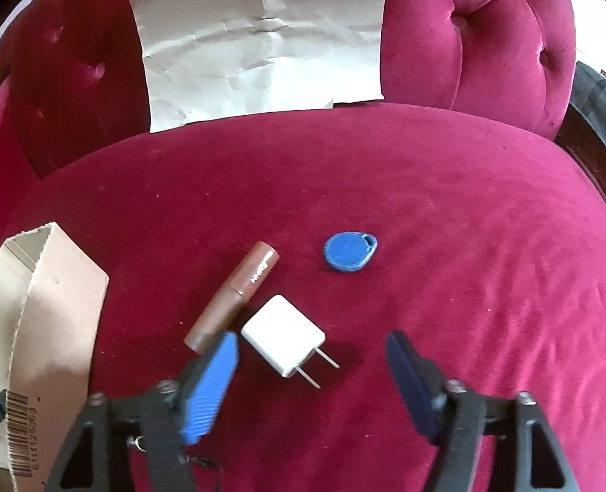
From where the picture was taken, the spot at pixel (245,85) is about 27.7cm away.
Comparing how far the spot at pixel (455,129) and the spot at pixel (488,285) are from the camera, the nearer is the spot at pixel (488,285).
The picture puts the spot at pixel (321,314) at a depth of 14.1cm.
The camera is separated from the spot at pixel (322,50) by 25.5cm.
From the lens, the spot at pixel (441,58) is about 24.8cm away.
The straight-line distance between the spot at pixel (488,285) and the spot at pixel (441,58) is 30.8cm.
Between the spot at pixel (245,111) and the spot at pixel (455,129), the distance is 25.2cm.
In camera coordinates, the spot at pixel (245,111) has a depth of 28.8cm.
